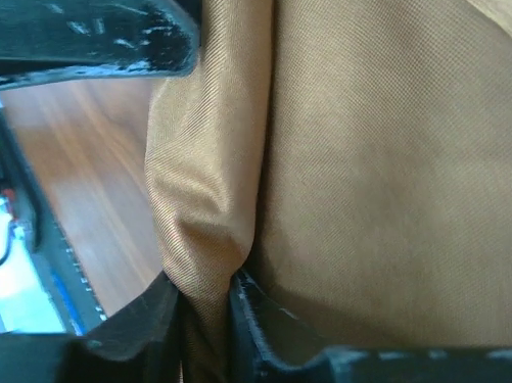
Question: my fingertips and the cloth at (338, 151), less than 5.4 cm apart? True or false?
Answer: False

